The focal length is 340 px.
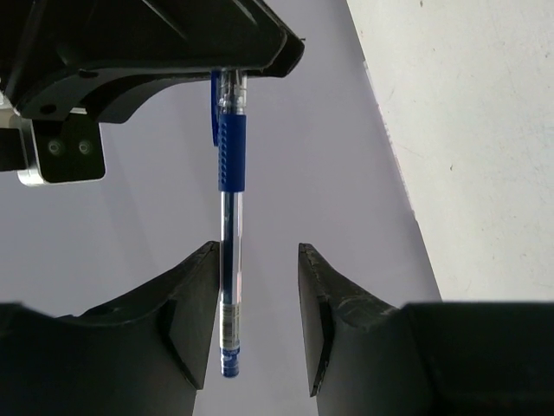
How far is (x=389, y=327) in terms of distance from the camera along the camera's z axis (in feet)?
0.129

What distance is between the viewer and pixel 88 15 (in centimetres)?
13.0

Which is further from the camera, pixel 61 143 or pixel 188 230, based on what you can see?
pixel 188 230

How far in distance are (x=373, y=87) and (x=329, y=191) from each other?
0.206 m

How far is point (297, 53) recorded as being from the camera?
117mm

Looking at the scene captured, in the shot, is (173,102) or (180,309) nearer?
(180,309)

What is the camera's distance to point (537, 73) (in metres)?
0.278

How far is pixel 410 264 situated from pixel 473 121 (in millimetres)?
355

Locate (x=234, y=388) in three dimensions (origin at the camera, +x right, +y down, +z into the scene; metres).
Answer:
(-0.071, 0.347, 0.661)

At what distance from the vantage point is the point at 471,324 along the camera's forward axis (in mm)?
33

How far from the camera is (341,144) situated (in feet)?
2.168

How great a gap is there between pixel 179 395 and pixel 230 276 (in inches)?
2.27

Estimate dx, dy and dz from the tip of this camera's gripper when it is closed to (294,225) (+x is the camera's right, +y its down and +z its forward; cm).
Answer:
(5.2, 1.1, 51.1)

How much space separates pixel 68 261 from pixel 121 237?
4.43 inches

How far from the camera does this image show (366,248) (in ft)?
2.173

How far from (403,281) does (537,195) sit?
0.376 meters

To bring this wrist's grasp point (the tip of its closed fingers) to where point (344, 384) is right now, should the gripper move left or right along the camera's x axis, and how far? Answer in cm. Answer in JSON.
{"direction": "right", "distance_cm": 1.9}

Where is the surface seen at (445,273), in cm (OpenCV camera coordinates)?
(29.6, 10.5, 57.2)

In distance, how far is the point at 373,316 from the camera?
7.0 cm

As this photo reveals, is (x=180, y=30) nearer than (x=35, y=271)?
Yes

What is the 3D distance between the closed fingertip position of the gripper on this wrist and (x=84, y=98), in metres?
0.117

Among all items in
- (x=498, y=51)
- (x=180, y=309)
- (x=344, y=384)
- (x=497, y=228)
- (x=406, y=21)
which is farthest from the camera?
(x=406, y=21)

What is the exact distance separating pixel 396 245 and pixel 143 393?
0.655m

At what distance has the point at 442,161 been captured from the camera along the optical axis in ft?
1.534

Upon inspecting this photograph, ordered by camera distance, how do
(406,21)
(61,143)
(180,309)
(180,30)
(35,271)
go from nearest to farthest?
(180,309) < (180,30) < (61,143) < (406,21) < (35,271)

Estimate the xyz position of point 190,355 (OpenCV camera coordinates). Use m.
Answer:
(-0.022, 0.040, 0.093)

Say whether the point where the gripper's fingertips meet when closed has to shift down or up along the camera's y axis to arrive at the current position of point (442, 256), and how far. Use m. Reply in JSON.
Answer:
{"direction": "down", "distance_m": 0.058}
